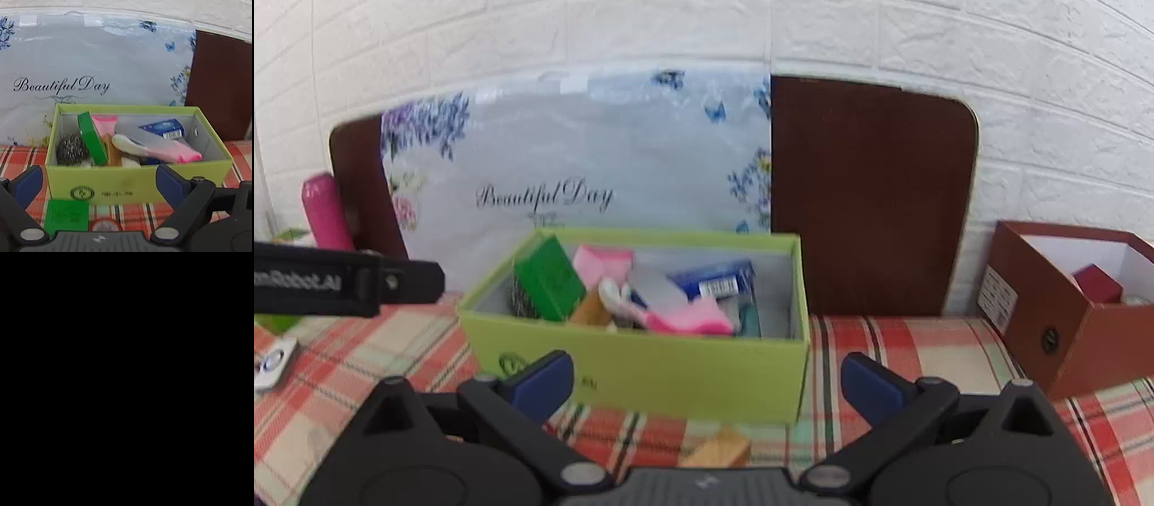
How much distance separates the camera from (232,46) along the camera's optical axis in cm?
40.2

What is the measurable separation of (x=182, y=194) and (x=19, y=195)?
0.081 meters

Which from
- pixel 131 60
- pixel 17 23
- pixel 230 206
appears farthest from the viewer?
pixel 131 60

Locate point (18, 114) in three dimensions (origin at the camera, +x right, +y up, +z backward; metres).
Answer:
(-0.202, 0.019, -0.397)

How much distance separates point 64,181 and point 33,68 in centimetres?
19.7

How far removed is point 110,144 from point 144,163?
66 mm

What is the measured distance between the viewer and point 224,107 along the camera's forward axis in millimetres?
475

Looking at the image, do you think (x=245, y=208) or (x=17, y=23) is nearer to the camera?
(x=245, y=208)

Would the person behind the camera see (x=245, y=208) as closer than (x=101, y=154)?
Yes

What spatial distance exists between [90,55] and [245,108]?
14.75 inches

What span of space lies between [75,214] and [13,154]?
7.47 inches

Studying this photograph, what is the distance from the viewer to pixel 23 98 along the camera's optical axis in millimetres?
379

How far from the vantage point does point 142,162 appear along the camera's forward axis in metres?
0.349

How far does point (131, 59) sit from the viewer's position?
379 millimetres

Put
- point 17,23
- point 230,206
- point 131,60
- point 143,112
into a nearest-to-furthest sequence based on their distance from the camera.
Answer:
point 230,206 < point 17,23 < point 131,60 < point 143,112

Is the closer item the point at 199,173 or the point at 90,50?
the point at 199,173

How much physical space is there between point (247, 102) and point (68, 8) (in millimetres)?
433

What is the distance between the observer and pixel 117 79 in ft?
1.295

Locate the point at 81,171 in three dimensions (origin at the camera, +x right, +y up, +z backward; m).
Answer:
(-0.056, -0.058, -0.282)

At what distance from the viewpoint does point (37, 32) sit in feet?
1.063

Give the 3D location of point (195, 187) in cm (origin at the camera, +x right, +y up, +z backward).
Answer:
(3.2, -2.8, -9.7)

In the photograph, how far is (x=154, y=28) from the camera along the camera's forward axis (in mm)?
359

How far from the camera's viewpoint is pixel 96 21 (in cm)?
33.7
